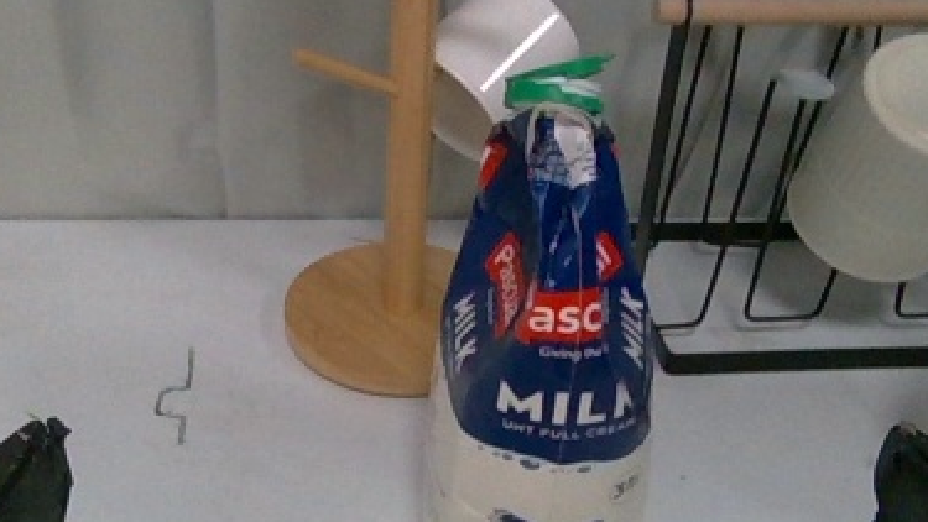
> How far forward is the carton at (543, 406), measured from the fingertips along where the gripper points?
Estimated 14.6 cm.
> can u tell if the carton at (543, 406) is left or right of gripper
Easy: right.
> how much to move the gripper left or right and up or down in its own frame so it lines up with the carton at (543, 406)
Move 4.4 cm right and 12.2 cm down.
